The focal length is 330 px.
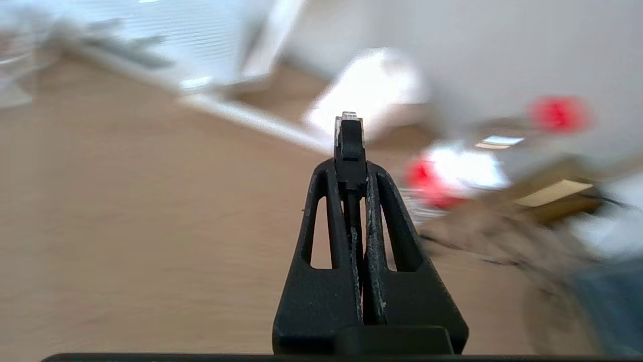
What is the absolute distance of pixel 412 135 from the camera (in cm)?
46.7

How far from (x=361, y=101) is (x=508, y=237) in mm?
284

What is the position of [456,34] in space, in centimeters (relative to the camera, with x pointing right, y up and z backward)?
(16.3, 18.5, -39.7)

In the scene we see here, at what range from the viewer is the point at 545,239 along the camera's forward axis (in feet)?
1.642

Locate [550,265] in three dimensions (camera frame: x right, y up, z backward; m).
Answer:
(0.331, -0.117, -0.472)

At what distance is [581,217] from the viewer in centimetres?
58.8

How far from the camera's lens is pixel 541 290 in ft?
1.428

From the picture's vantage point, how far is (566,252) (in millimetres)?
512

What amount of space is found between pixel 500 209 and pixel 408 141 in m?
0.172

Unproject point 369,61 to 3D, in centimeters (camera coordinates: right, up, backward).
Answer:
(5.3, 14.2, -37.2)

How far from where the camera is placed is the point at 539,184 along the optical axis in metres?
0.574

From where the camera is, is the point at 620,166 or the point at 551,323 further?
the point at 620,166

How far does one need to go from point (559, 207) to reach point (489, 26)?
0.368 m

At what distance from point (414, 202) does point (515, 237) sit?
0.623 feet

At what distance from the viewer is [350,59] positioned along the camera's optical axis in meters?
0.429

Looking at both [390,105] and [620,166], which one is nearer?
[390,105]

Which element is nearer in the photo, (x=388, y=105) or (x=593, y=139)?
(x=388, y=105)

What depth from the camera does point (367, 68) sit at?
14.53 inches

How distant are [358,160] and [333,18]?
12.63 inches

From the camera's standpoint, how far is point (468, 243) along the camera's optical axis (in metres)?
0.406

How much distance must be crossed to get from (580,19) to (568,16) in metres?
0.017
